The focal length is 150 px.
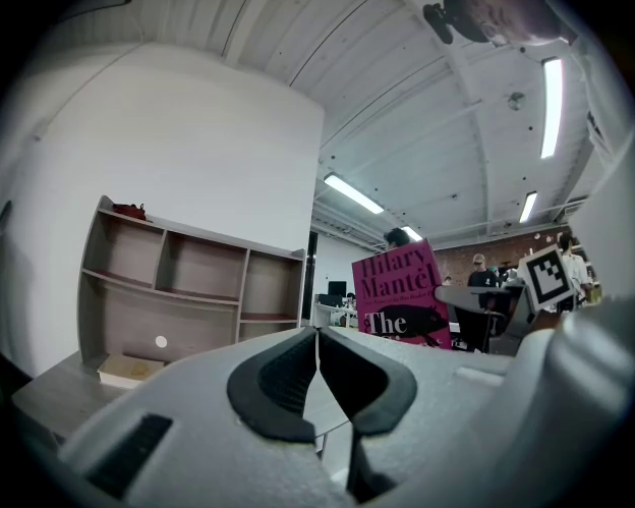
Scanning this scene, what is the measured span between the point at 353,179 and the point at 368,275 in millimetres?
2426

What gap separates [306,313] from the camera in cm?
387.4

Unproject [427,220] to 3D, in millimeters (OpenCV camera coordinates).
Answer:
(2636, -798, 3171)

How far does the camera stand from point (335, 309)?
3240 mm

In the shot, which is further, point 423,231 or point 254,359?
point 423,231

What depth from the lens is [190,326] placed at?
485 mm

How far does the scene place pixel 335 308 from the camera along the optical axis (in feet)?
10.606

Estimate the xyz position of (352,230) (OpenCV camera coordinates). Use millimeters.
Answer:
(1002, -669, 4289)

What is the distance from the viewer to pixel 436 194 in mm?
2281

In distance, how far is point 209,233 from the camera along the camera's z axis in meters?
0.569

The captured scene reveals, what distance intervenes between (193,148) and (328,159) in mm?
1795

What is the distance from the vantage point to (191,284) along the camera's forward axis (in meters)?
0.516

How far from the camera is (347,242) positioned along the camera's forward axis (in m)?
4.994

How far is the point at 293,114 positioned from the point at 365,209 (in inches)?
97.86

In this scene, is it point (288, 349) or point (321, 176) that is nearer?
point (288, 349)

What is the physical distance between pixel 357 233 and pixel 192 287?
172.21 inches

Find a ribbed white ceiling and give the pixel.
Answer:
(399,56)

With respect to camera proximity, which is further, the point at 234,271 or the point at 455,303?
the point at 234,271
